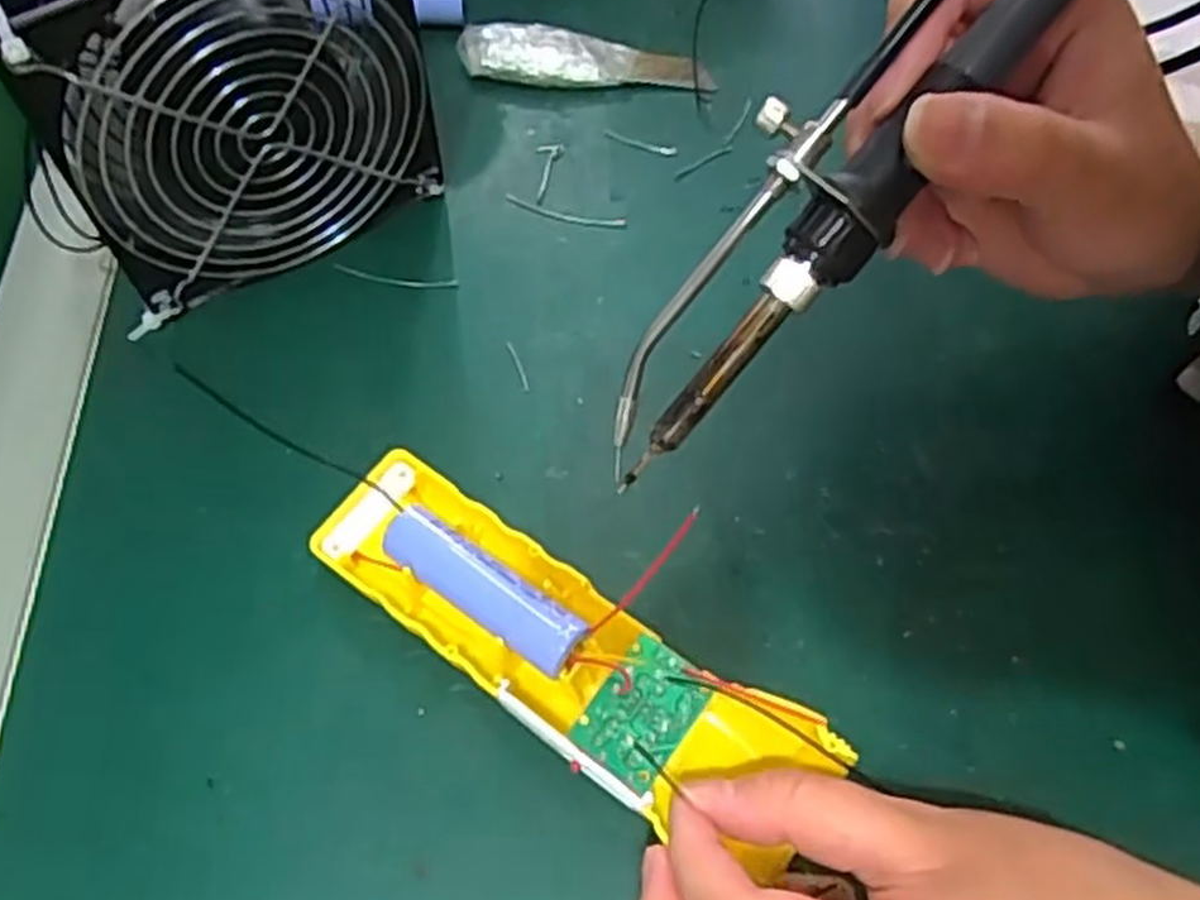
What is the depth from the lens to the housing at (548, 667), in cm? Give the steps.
Edges: (372, 471), (847, 774)
Actual size across the line of sight ≈ 16.3 cm
Size in pixels = √((847 − 372)² + (774 − 471)²) = 563 px
Focal length ≈ 960 px
Distance = focal length × actual size / size in pixels = 960 × 16.3 / 563 = 27.8 cm
